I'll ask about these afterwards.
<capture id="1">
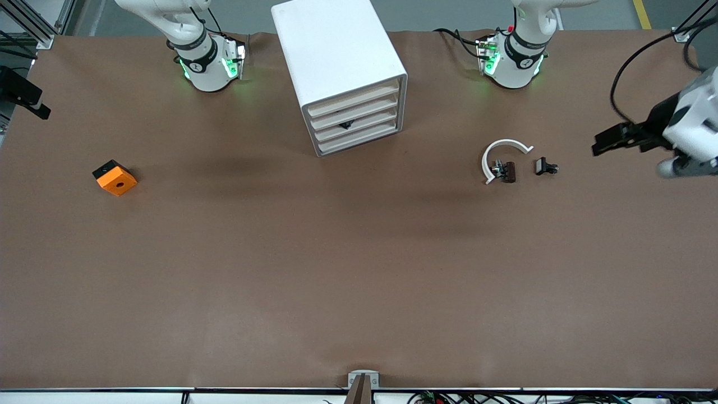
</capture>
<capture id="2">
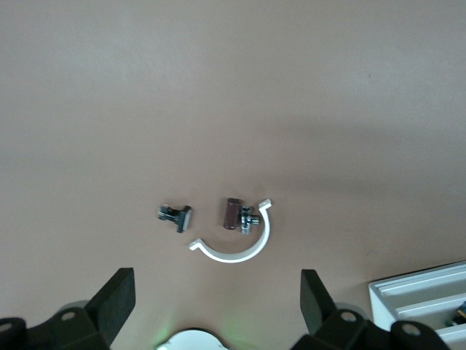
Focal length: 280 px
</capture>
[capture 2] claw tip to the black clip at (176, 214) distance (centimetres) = 43.9
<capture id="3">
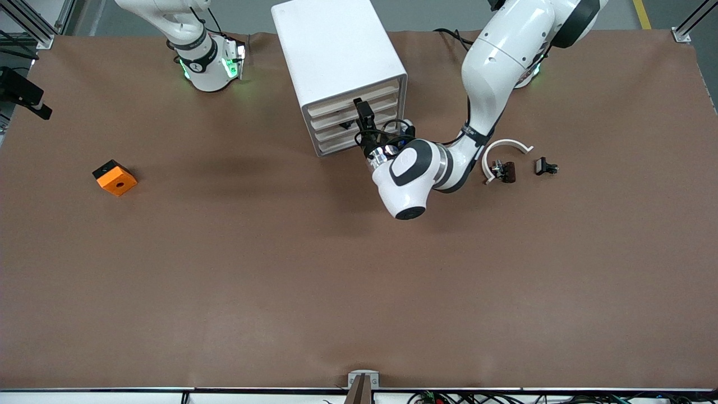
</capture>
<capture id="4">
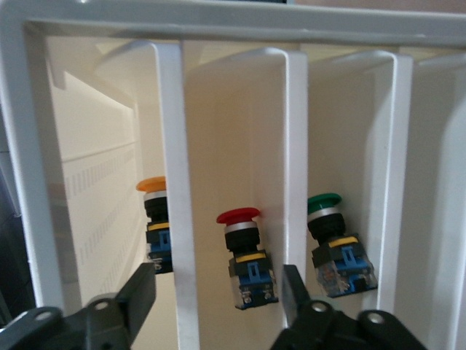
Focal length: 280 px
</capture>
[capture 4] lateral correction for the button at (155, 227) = left
